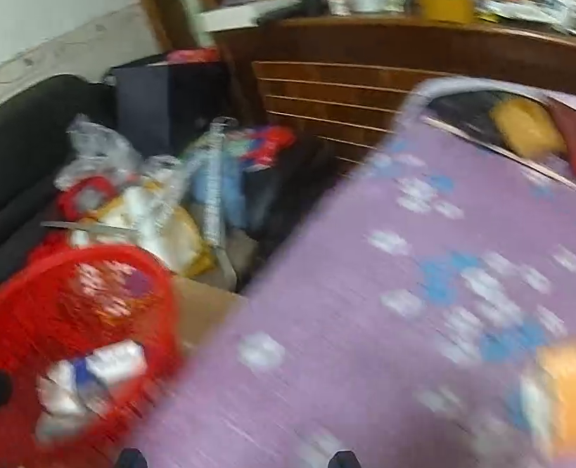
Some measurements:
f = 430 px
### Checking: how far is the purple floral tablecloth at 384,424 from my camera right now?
Approx. 21.5cm

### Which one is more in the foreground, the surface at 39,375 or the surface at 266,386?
The surface at 266,386

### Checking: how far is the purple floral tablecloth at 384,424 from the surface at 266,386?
Approx. 7.5cm

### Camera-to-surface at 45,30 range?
Approx. 117.4cm

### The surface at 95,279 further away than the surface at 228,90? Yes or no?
No

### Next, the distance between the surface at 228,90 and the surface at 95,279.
Approx. 98.6cm

